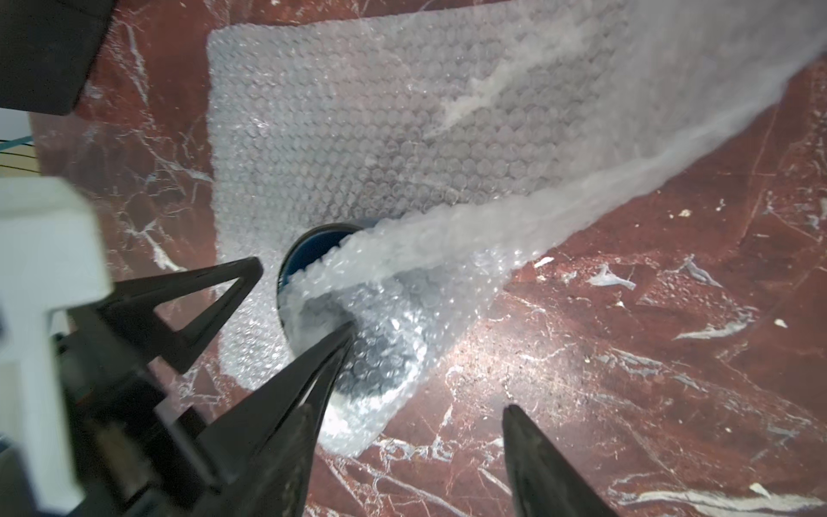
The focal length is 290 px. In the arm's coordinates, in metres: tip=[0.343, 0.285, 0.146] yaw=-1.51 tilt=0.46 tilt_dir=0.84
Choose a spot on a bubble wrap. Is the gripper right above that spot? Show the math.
Bubble wrap: pixel (394, 117)
Where the gripper would land: (465, 302)
Error right in the image: about -0.054 m
Error up in the image: about 0.126 m
Image right, in the arm's axes = (cos(yaw), sin(yaw)) = (cos(-1.51), sin(-1.51)) = (0.061, -0.998)
Image up, in the arm's axes = (-sin(yaw), cos(yaw)) = (0.998, 0.061)
Move = error right * image right + error up * image up = -0.054 * (0.061, -0.998) + 0.126 * (0.998, 0.061) = (0.122, 0.062) m
Goal = tip + move = (0.343, 0.285) + (0.122, 0.062) = (0.465, 0.347) m
Distance to move = sqrt(0.122^2 + 0.062^2) = 0.137 m
Lined up (within 0.02 m)? 0.137 >= 0.02, so no
